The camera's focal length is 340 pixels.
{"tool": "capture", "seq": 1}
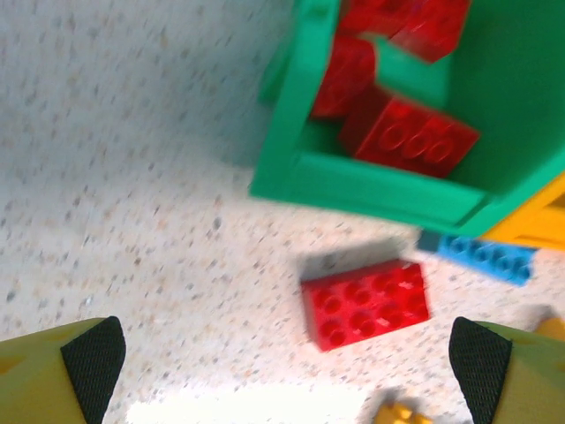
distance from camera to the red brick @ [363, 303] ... 16.7cm.
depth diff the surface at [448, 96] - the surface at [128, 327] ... 3.7cm.
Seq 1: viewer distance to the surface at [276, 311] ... 18.0cm.
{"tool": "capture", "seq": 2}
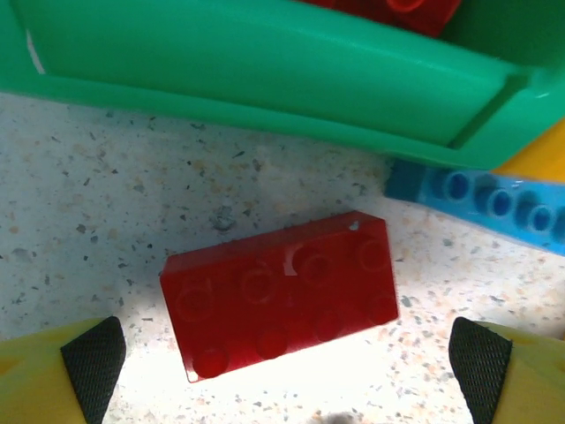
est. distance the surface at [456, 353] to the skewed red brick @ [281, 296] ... 4.9cm.
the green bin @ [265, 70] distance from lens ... 6.5cm.
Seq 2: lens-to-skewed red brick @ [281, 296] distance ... 9.3cm.
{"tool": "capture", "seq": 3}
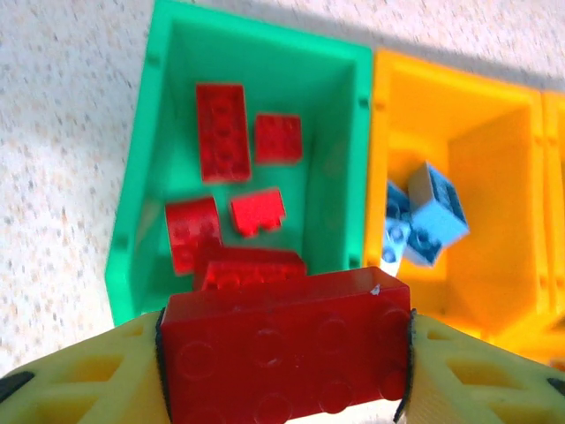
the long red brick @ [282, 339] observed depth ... 7.7cm.
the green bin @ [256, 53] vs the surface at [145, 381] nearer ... The surface at [145, 381].
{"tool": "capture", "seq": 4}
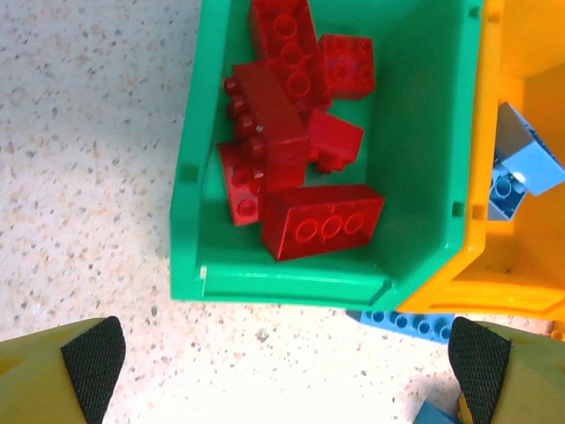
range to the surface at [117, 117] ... 18.8cm.
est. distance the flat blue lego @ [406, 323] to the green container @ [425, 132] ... 11.1cm.
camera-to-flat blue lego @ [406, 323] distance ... 20.3cm.
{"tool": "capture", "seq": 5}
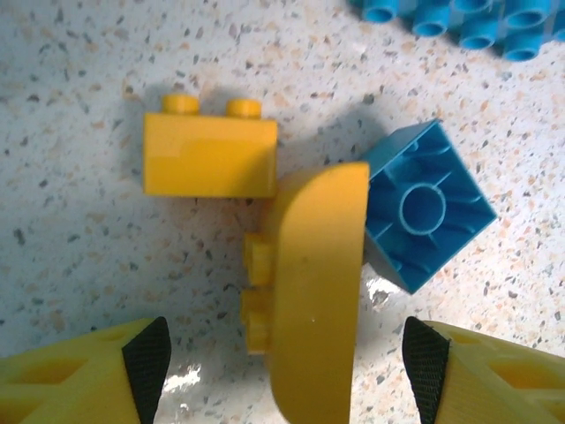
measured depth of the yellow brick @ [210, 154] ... 8.2cm.
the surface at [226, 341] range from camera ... 10.2cm.
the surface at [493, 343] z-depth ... 7.4cm.
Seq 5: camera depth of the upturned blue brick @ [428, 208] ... 9.1cm.
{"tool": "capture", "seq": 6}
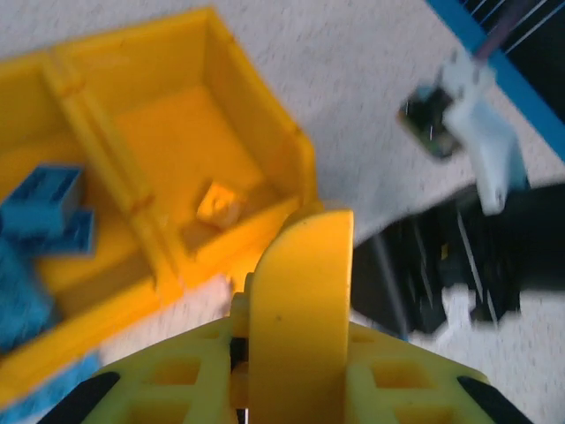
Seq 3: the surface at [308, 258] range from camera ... 23.0cm.
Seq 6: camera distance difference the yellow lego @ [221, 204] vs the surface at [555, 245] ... 13.7cm.
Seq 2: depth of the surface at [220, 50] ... 6.2cm.
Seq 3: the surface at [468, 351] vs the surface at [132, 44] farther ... The surface at [132, 44].
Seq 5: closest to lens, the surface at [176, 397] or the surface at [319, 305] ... The surface at [319, 305].
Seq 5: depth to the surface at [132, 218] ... 9.4cm.
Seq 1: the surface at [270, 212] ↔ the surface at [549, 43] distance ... 14.3cm.
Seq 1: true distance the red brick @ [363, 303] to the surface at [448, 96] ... 12.9cm.
